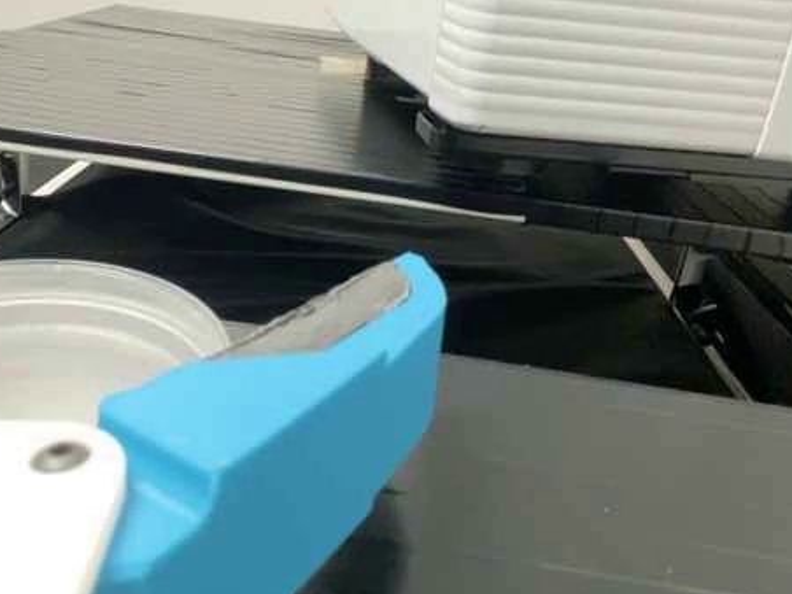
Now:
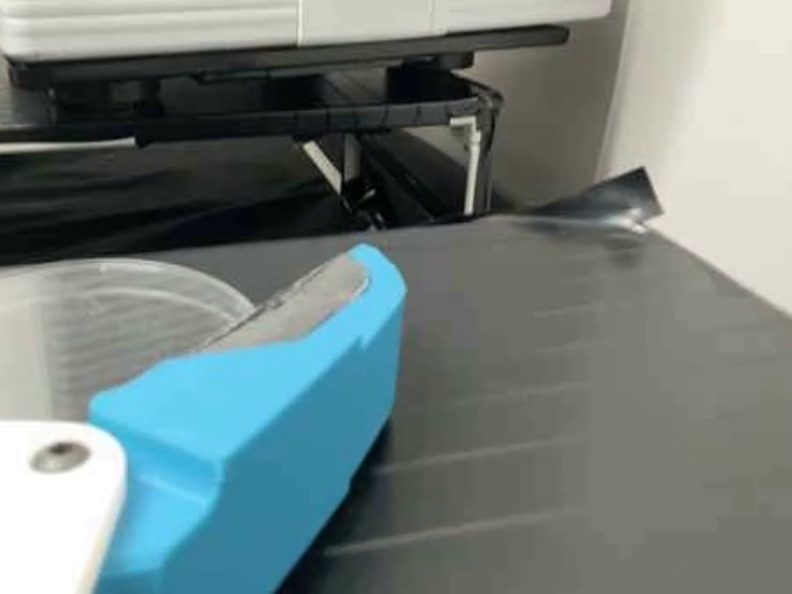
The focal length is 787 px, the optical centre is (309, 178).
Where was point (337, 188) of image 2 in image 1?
[666, 291]
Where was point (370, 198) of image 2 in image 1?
[707, 313]
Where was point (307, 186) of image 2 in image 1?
[627, 279]
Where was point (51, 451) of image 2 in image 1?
on the gripper
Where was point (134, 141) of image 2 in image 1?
[523, 219]
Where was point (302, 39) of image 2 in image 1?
[759, 152]
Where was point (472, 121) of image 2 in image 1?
out of view
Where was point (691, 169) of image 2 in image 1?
out of view
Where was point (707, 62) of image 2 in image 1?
out of view
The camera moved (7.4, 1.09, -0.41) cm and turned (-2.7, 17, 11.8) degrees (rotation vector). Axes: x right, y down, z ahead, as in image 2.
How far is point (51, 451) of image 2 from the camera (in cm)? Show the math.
In image 1: it moves with the camera, so can't triangulate
Depth by eye ≈ 6.8 cm
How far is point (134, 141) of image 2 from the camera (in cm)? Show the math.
In image 1: (523, 219)
Lens distortion: small
Without the rotation = (523, 219) rotated by (2.7, -17, -11.8) degrees = (286, 162)
Disparity in x = 286 - 134 = 152 px
Pixels from centre = 286 - 309 = -23 px
Depth = (focal length · move right - pixels from centre · move ahead) / disparity = (787 · 7.4 - (-23) · (-0.41)) / 152 = (5823.8 - 9.43) / 152 = 5814.37 / 152 = 38.3 cm
